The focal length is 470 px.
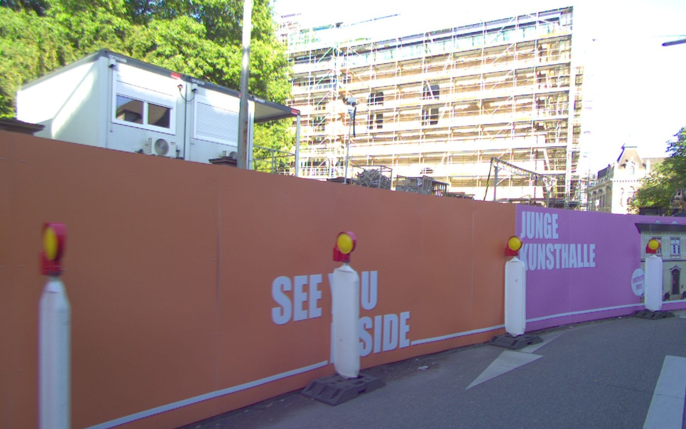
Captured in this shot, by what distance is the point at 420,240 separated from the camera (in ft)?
19.3

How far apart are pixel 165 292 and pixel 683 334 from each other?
26.0 feet

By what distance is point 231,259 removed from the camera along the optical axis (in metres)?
3.87

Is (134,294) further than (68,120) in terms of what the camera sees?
No

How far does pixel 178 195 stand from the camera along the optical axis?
11.6 feet

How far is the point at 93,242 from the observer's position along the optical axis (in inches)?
119

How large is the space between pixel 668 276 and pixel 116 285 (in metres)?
11.0

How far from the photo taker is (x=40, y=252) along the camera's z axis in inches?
103

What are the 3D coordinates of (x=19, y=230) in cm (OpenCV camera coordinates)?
(-187, 9, 267)

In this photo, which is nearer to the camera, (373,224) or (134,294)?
(134,294)

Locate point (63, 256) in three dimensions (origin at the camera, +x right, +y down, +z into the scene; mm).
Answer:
(-1740, 252, 2874)

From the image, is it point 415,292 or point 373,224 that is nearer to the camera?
point 373,224

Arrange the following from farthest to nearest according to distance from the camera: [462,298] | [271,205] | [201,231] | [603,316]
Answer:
[603,316] > [462,298] > [271,205] > [201,231]

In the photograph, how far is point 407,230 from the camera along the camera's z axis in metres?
5.70

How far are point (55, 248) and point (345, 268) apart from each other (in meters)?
2.76

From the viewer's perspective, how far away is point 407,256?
568cm

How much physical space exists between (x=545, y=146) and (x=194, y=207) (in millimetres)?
39089

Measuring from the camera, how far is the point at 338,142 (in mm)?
46459

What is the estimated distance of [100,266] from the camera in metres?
3.06

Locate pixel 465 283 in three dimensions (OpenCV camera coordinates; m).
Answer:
(1.66, 0.91, 6.45)

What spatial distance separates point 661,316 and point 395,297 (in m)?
6.80

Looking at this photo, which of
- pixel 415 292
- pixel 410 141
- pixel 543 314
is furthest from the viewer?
pixel 410 141

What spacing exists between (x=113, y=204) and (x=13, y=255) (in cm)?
66
